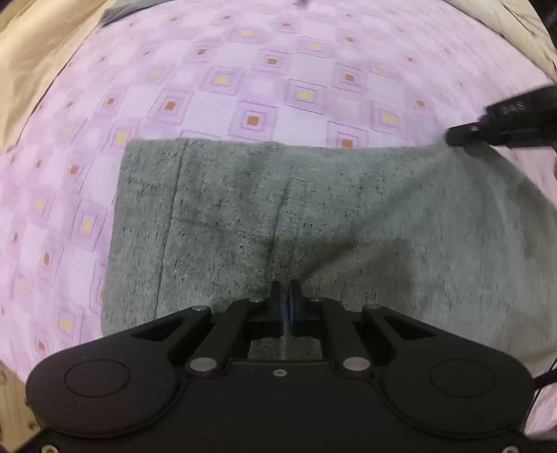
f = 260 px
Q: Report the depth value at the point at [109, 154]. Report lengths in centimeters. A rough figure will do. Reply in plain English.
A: Relative to the camera, the point at [109, 154] sits at a depth of 22 centimeters.
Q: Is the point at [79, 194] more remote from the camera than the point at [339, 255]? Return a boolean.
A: true
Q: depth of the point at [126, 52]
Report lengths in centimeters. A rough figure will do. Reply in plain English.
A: The point at [126, 52] has a depth from the camera of 27 centimeters.
